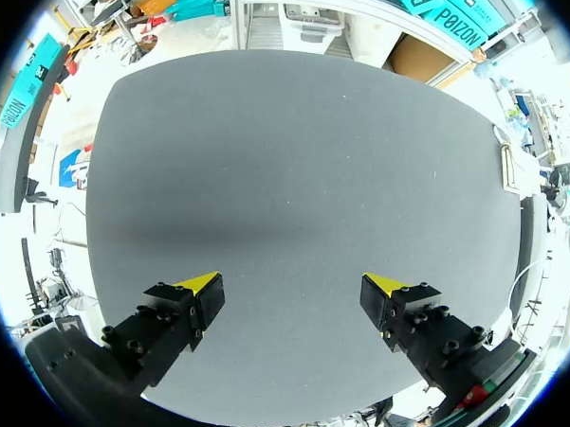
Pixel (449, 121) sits 0.278 meters from the camera.
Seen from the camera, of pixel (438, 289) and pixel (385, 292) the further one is pixel (438, 289).
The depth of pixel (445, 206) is 0.270 meters.
